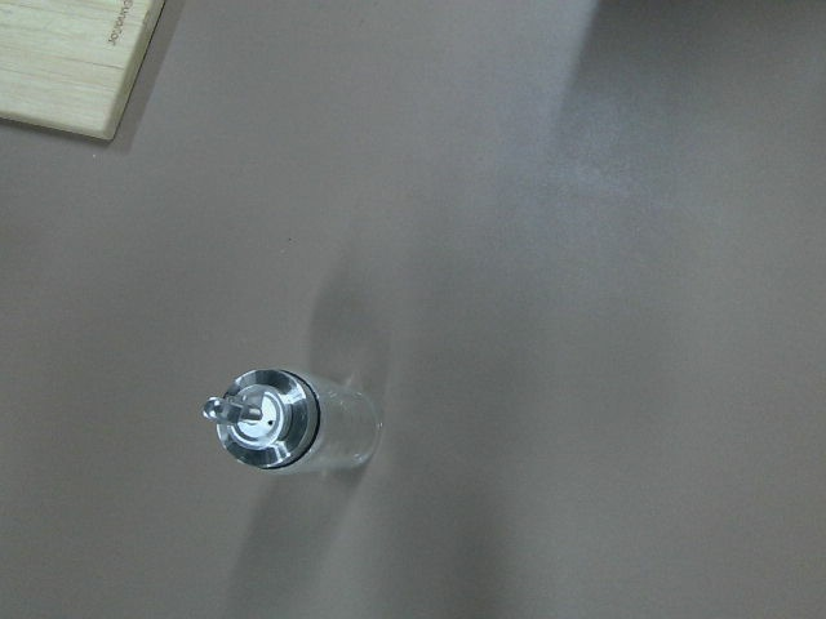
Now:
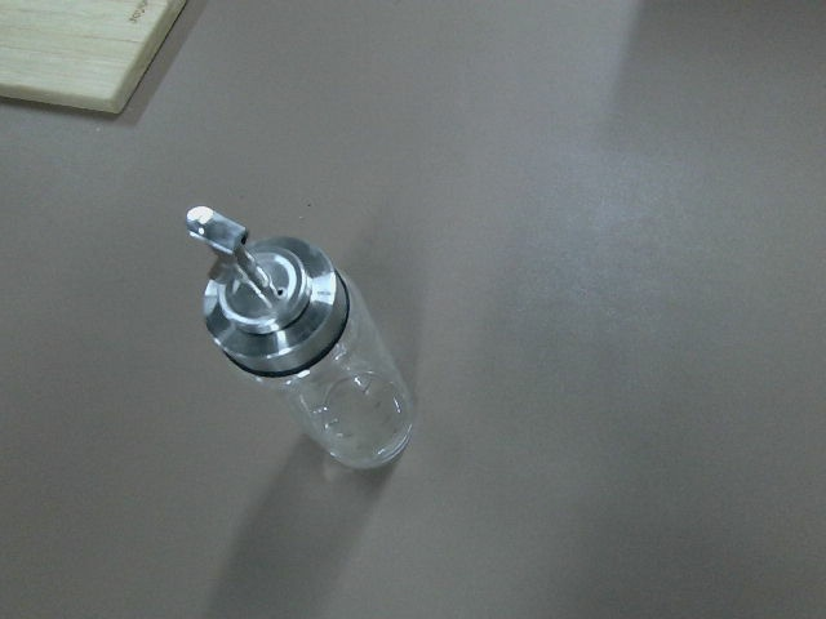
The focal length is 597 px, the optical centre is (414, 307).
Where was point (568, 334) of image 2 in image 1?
[502, 361]
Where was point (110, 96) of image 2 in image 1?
[101, 126]
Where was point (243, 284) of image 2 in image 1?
[244, 422]
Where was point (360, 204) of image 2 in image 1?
[333, 239]
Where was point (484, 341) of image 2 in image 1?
[436, 365]
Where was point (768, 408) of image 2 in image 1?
[650, 423]
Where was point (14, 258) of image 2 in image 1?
[41, 284]
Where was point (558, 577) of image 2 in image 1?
[485, 547]
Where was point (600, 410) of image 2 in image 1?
[523, 423]
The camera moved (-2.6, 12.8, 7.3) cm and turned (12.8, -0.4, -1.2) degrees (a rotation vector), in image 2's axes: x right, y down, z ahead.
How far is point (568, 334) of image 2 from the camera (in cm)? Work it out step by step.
Match in image 1: (502, 361)
Lens distortion: small
Without the rotation = (502, 361) rotated by (-12.8, 0.4, 1.2) degrees = (508, 503)
Shift in y = 503 - 334 = 169 px
Pixels from centre = 503 - 307 = 196 px
Depth = (focal length * move down - pixels from centre * move ahead) / shift = (597 * 12.8 - 196 * 7.3) / 169 = (7641.6 - 1430.8) / 169 = 6210.8 / 169 = 36.8 cm
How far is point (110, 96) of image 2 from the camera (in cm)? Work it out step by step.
Match in image 1: (101, 126)
Lens distortion: small
Without the rotation = (101, 126) rotated by (-12.8, 0.4, 1.2) degrees = (122, 259)
Shift in y = 259 - 96 = 163 px
Pixels from centre = 259 - 307 = -48 px
Depth = (focal length * move down - pixels from centre * move ahead) / shift = (597 * 12.8 - (-48) * 7.3) / 163 = (7641.6 - (-350.4)) / 163 = 7992 / 163 = 49.0 cm
